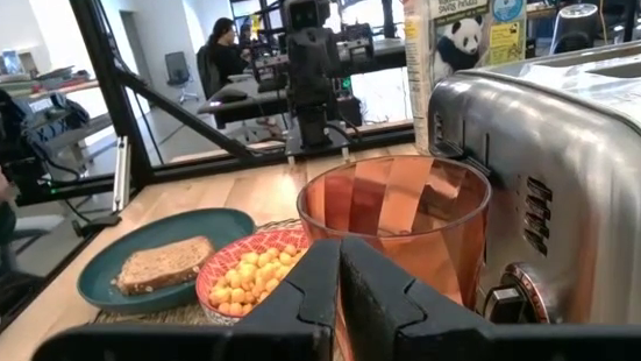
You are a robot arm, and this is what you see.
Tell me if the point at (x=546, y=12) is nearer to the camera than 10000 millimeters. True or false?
True
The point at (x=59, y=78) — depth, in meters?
2.618 meters
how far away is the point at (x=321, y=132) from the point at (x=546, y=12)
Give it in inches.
182.3 inches
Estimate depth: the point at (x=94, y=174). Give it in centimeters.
82.1 centimeters
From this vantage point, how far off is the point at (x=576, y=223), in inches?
6.8 inches
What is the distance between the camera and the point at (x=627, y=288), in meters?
0.162 meters
